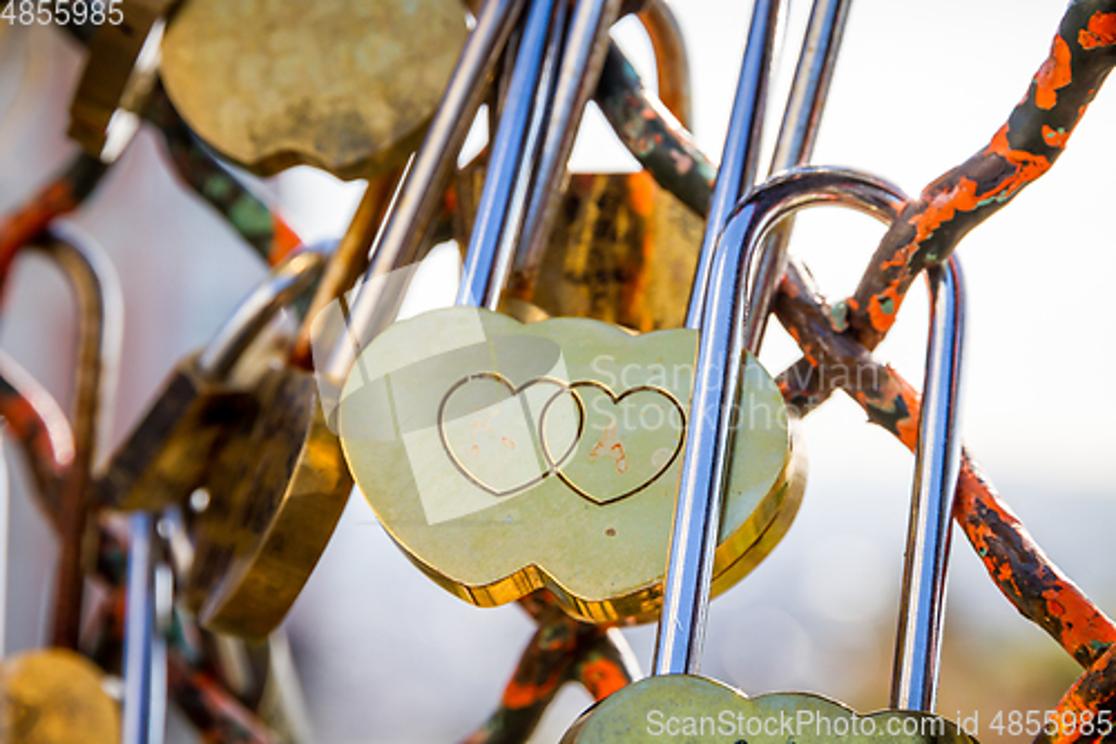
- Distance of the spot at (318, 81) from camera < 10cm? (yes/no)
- No.
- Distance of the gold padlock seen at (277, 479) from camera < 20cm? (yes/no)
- No.
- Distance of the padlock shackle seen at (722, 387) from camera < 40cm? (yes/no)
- Yes.
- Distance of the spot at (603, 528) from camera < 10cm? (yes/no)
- No.
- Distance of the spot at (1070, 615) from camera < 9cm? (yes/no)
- No.
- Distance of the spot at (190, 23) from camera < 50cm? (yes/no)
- Yes.
